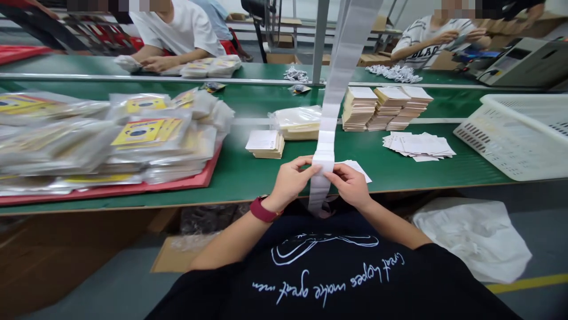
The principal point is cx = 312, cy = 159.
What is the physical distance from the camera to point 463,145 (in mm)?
504

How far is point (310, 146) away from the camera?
1.477 feet

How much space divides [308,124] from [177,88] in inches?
36.57

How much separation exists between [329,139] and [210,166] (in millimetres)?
307

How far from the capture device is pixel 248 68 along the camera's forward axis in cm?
97.1

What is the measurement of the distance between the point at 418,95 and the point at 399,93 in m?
0.060

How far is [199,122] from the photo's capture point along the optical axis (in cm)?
36.0

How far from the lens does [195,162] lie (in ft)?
1.003

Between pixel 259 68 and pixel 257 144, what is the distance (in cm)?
121.7

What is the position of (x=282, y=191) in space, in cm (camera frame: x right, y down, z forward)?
(-5.0, 7.2, 23.6)

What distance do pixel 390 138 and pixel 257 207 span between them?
19.52 inches

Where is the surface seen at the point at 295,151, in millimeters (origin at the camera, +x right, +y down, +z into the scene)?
(-51, -35, 432)

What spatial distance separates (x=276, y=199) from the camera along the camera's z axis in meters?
0.236

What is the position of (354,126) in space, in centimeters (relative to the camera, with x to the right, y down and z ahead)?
(15.0, -15.3, 49.0)

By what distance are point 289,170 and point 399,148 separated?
389mm

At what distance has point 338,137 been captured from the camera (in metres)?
0.514

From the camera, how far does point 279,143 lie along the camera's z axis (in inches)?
15.30

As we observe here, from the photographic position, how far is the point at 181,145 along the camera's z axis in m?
0.294
